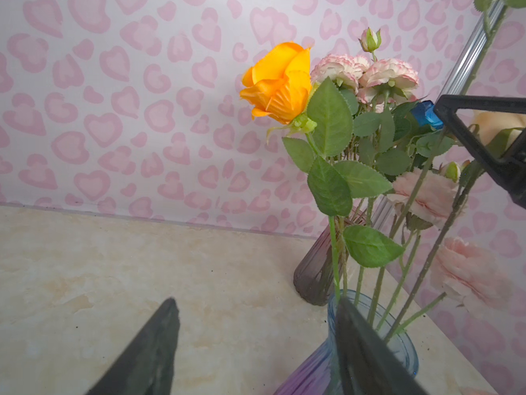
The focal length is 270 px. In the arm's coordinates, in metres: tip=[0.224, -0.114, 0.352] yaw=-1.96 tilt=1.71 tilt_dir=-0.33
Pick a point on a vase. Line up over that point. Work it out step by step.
Vase: at (313, 382)
Spot straight below the gripper: below the image
Gap right in the image ≈ 0.155 m
Gap up in the image ≈ 0.148 m
Image right, in the arm's axes = (cos(yaw), sin(yaw)) = (cos(-1.96), sin(-1.96)) = (-0.379, -0.925)
Image up, in the arm's axes = (-sin(yaw), cos(yaw)) = (0.925, -0.379)
Move = gap right × image right + gap up × image up = 0.155 × (-0.379, -0.925) + 0.148 × (0.925, -0.379) = (0.078, -0.199) m
New position = tip + move = (0.224, -0.114) + (0.078, -0.199) = (0.302, -0.313) m
Distance to move = √(0.078² + (-0.199)²) = 0.214 m
Lined up already (within 0.02 m)? 0.214 ≥ 0.02, so no
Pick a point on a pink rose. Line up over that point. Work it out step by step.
Pink rose: at (467, 274)
Spot straight below the gripper: below the image
Gap right in the image ≈ 0.243 m
Gap up in the image ≈ 0.148 m
Image right, in the arm's axes = (cos(yaw), sin(yaw)) = (cos(-1.96), sin(-1.96)) = (-0.379, -0.925)
Image up, in the arm's axes = (-sin(yaw), cos(yaw)) = (0.925, -0.379)
Move = gap right × image right + gap up × image up = 0.243 × (-0.379, -0.925) + 0.148 × (0.925, -0.379) = (0.045, -0.281) m
New position = tip + move = (0.224, -0.114) + (0.045, -0.281) = (0.269, -0.395) m
Distance to move = √(0.045² + (-0.281)²) = 0.285 m
Lined up already (within 0.02 m)? 0.285 ≥ 0.02, so no
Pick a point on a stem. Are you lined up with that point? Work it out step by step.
Stem: at (401, 329)
Spot straight below the gripper: below the image
Gap right in the image ≈ 0.229 m
Gap up in the image ≈ 0.162 m
Image right, in the arm's axes = (cos(yaw), sin(yaw)) = (cos(-1.96), sin(-1.96)) = (-0.379, -0.925)
Image up, in the arm's axes = (-sin(yaw), cos(yaw)) = (0.925, -0.379)
Move = gap right × image right + gap up × image up = 0.229 × (-0.379, -0.925) + 0.162 × (0.925, -0.379) = (0.063, -0.273) m
New position = tip + move = (0.224, -0.114) + (0.063, -0.273) = (0.287, -0.387) m
Distance to move = √(0.063² + (-0.273)²) = 0.280 m
Lined up (within 0.02 m)? 0.280 ≥ 0.02, so no
